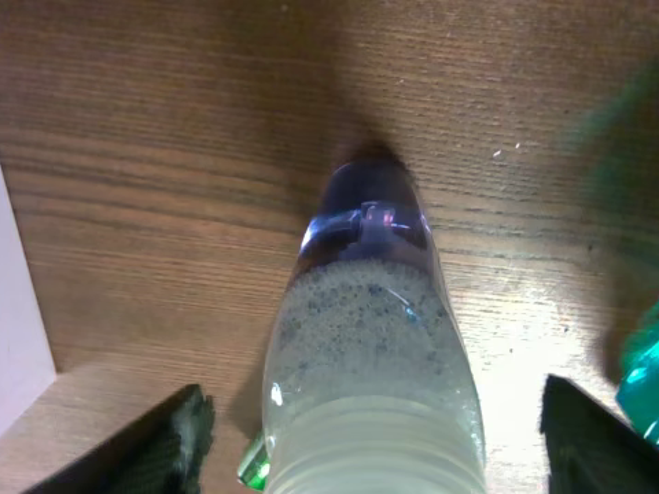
Guess how far the spot at pixel (418, 413) is from the lens. Report lengths in centimeters. Digits only.
=> 7.8
How far does the spot at pixel (253, 443) sit from the spot at pixel (479, 129) (centimeters)? Digits only.
=> 18.9
Is it the case that the spot at pixel (376, 28) is closer to the camera than the spot at pixel (190, 139)? Return a boolean.
=> true
